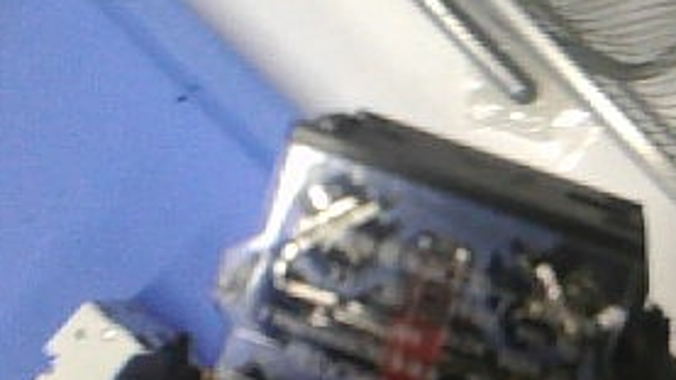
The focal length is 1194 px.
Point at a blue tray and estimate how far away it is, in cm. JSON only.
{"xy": [30, 113], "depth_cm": 43.2}
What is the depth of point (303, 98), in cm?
41.6
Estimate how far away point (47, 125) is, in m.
0.430
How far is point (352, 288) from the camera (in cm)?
10.6
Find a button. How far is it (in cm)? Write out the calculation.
Position in the image: (430, 320)
Endpoints: (262, 230), (603, 366)
Apparent size = √((603 - 262)² + (366 - 230)²) = 367 px
Actual size ≈ 3.3 cm
Depth = focal length × actual size / apparent size = 1194 × 3.3 / 367 = 10.7 cm
